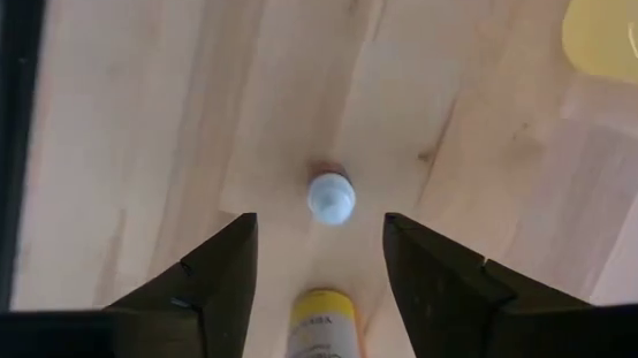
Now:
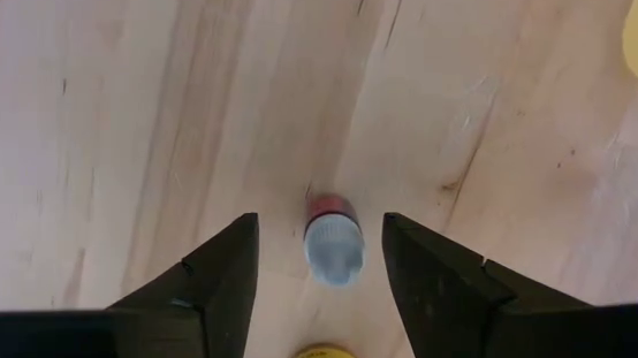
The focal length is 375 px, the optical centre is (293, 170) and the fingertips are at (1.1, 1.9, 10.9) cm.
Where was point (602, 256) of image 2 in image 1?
[550, 213]
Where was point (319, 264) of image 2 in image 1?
[319, 208]
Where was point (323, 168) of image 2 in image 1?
[323, 141]
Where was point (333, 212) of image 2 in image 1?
[331, 172]
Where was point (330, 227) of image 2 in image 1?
[328, 183]
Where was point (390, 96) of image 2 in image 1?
[378, 80]
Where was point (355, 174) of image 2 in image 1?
[350, 144]
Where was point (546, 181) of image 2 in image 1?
[504, 151]
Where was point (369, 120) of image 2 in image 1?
[361, 101]
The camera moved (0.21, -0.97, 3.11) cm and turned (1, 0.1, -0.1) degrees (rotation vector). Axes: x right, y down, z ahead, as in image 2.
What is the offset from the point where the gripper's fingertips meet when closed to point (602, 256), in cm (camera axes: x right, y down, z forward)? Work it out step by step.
Match in image 1: (550, 213)
Lens distortion: small
Without the rotation = (550, 213) rotated by (-1, -0.1, 0.1) degrees = (550, 220)
Parallax in x = 550 - 602 = -52 px
Pixels from centre = 550 - 293 = 257 px
Depth = (focal length * move right - pixels from centre * move ahead) / parallax = (375 * 0.21 - 257 * 3.11) / (-52) = (78.75 - 799.27) / (-52) = -720.52 / (-52) = 13.9 cm
Right of the camera: about 11.7 cm
Down from the camera: about 3.2 cm
From the fingertips = (right, down, depth) - fingertips = (11.7, 3.2, 13.9) - (1.1, 1.9, 10.9) = (10.6, 1.3, 3.0) cm
Would closing now pinch that exact spot? no
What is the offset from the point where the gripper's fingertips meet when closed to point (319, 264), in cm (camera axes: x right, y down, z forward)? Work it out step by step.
Match in image 1: (319, 208)
Lens distortion: small
Without the rotation = (319, 208) rotated by (-1, -0.1, 0.1) degrees = (318, 215)
Parallax in y = 215 - 264 = -49 px
Pixels from centre = 215 - 170 = 45 px
Depth = (focal length * move down - pixels from centre * move ahead) / parallax = (375 * (-0.97) - 45 * 3.11) / (-49) = (-363.75 - 139.95) / (-49) = -503.7 / (-49) = 10.3 cm
Right of the camera = (x - centre x) * depth / focal length = (319 - 293) * 10.3 / 375 = 0.7 cm
Down from the camera = (y - centre y) * depth / focal length = (264 - 170) * 10.3 / 375 = 2.6 cm
From the fingertips = (right, down, depth) - fingertips = (0.7, 2.6, 10.3) - (1.1, 1.9, 10.9) = (-0.4, 0.7, -0.6) cm
Would closing now pinch that exact spot? yes
